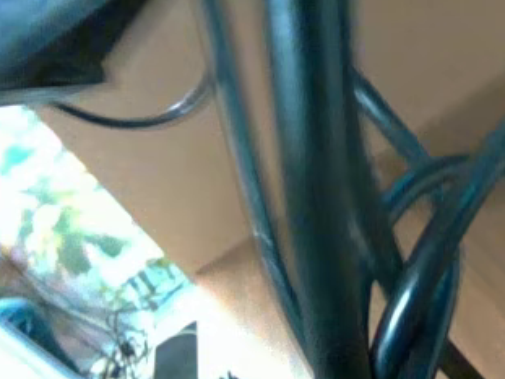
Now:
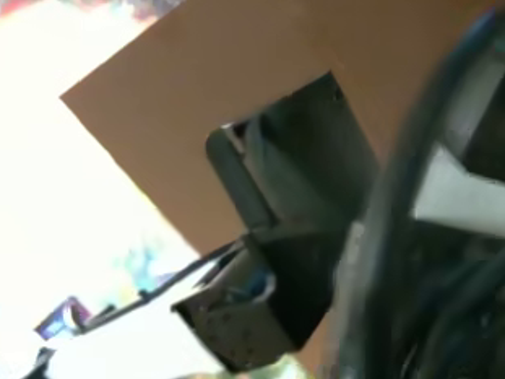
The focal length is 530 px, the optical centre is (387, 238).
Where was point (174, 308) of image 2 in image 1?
moved
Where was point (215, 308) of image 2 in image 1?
moved
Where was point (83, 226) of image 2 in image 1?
out of view
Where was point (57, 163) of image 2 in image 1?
out of view
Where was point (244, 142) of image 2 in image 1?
moved
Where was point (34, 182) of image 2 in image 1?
out of view
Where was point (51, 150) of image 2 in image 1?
out of view
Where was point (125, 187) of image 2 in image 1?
out of view
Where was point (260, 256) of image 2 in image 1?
moved
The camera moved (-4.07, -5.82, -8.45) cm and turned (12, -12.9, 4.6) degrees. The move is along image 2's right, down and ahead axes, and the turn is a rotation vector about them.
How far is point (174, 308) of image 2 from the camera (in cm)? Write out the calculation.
Same point in image 1: it moved, so can't triangulate
Depth ≈ 28.7 cm
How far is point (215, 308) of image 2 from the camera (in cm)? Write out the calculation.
Same point in image 1: it moved, so can't triangulate
Depth ≈ 27.1 cm
